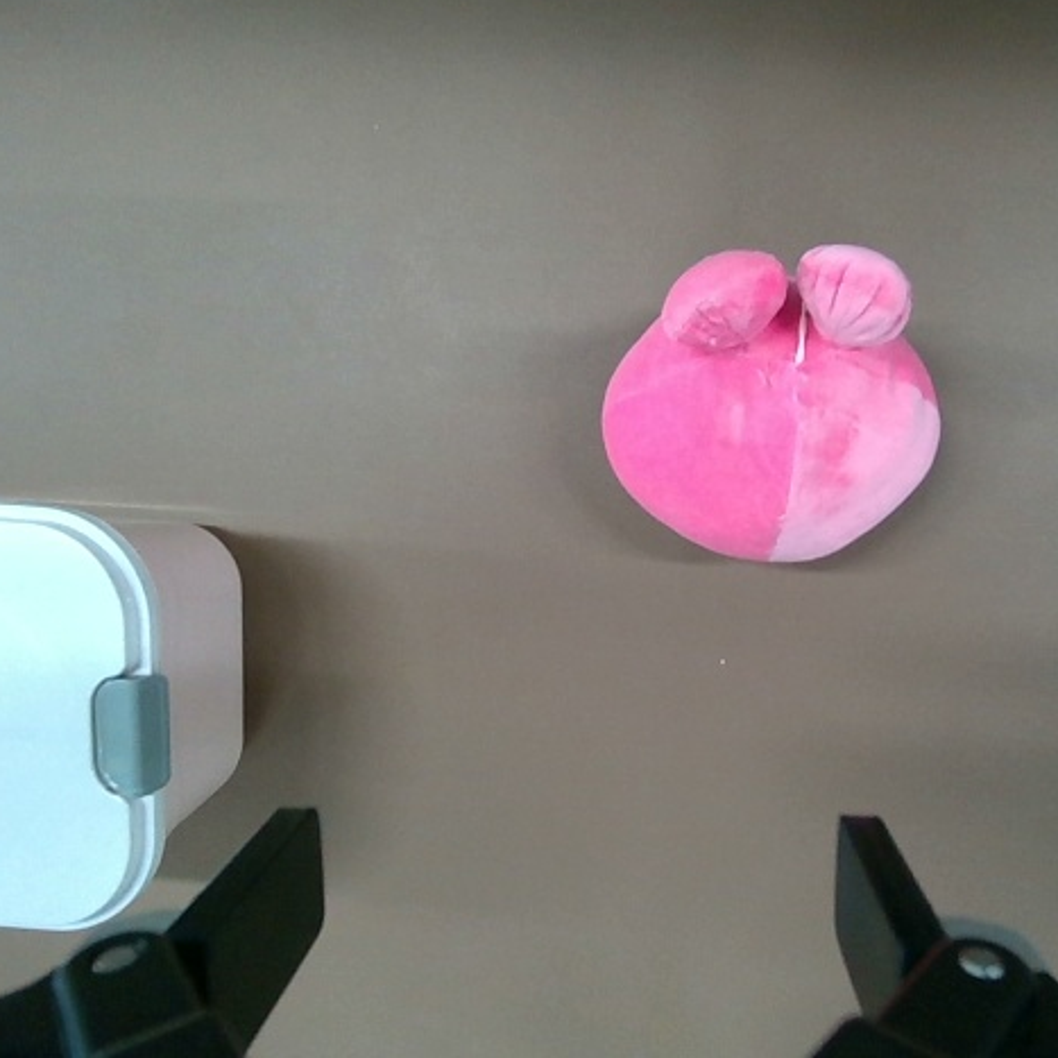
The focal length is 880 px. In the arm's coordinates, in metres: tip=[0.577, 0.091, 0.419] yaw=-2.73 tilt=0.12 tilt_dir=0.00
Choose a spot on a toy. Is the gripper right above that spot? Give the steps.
Toy: at (769, 417)
Spot straight below the gripper: (692, 563)
Error right in the picture ≈ 0.045 m
Error up in the picture ≈ 0.090 m
Picture right, in the arm's axes = (cos(yaw), sin(yaw)) = (cos(-2.73), sin(-2.73)) = (-0.916, -0.400)
Picture up, in the arm's axes = (-sin(yaw), cos(yaw)) = (0.400, -0.916)
Move = error right × picture right + error up × picture up = 0.045 × (-0.916, -0.400) + 0.090 × (0.400, -0.916) = (-0.005, -0.100) m
New position = tip + move = (0.577, 0.091) + (-0.005, -0.100) = (0.572, -0.009) m
Distance to move = √((-0.005)² + (-0.100)²) = 0.100 m
Lined up (within 0.02 m)? 0.100 ≥ 0.02, so no
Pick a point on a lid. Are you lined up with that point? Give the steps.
Lid: at (39, 685)
Spot straight below the gripper: (692, 563)
Error right in the picture ≈ -0.340 m
Error up in the picture ≈ -0.047 m
Picture right, in the arm's axes = (cos(yaw), sin(yaw)) = (cos(-2.73), sin(-2.73)) = (-0.916, -0.400)
Picture up, in the arm's axes = (-sin(yaw), cos(yaw)) = (0.400, -0.916)
Move = error right × picture right + error up × picture up = -0.340 × (-0.916, -0.400) + (-0.047) × (0.400, -0.916) = (0.293, 0.179) m
New position = tip + move = (0.577, 0.091) + (0.293, 0.179) = (0.870, 0.270) m
Distance to move = √(0.293² + 0.179²) = 0.343 m
Lined up (within 0.02 m)? 0.343 ≥ 0.02, so no
